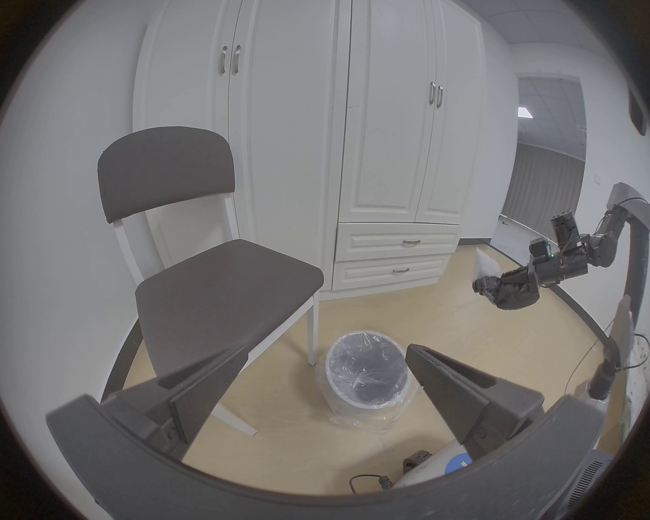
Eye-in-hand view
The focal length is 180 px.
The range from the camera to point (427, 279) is 41.8 in.
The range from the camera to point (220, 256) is 17.8 in.
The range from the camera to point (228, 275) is 14.9 in.
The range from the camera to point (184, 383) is 1.8 in.
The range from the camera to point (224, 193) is 19.4 in.
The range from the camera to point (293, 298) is 13.3 in.
